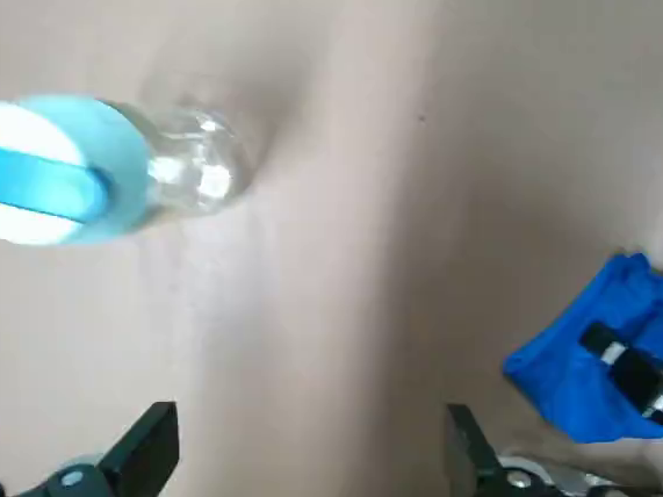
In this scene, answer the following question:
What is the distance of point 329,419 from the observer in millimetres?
407

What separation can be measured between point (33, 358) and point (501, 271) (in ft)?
1.40

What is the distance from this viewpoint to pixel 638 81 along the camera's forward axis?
330 mm

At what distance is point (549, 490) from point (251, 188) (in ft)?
1.03

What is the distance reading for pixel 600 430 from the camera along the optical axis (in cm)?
38.6

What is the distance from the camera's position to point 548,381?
0.38 metres

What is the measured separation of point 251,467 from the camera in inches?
16.69

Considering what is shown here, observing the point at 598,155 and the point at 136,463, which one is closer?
the point at 136,463

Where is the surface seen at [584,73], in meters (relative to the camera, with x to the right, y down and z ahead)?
(0.187, -0.129, 0.331)

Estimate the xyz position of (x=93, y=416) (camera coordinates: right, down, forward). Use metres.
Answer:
(-0.227, 0.160, 0.424)

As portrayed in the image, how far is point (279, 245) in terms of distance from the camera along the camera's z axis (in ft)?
1.23

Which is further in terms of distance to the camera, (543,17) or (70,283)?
(70,283)

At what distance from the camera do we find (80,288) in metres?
0.40

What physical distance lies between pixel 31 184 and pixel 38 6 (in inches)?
10.32

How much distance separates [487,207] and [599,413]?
211 mm

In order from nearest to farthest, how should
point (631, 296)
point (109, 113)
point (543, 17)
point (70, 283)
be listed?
point (109, 113) → point (543, 17) → point (631, 296) → point (70, 283)

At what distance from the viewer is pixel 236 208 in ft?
1.22

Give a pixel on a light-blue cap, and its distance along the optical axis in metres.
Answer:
(49, 170), 0.170 metres
